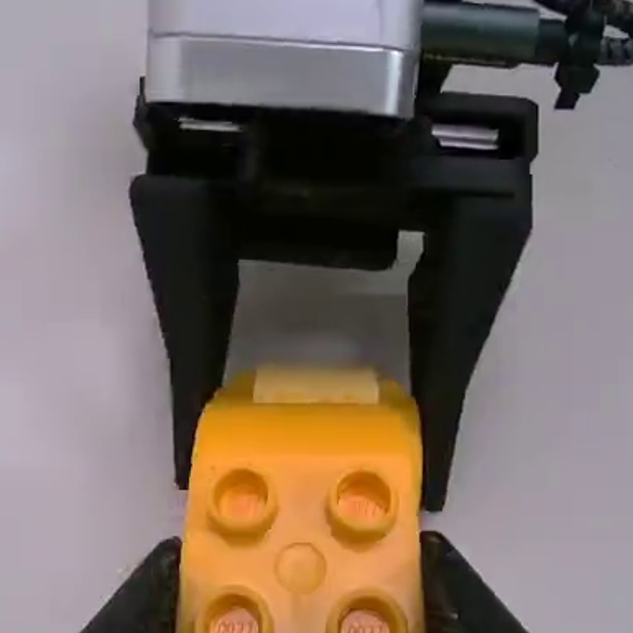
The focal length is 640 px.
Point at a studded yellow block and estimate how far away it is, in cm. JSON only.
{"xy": [301, 632], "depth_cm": 7.7}
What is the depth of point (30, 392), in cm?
20.7
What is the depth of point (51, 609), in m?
0.169
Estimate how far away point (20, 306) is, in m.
0.226
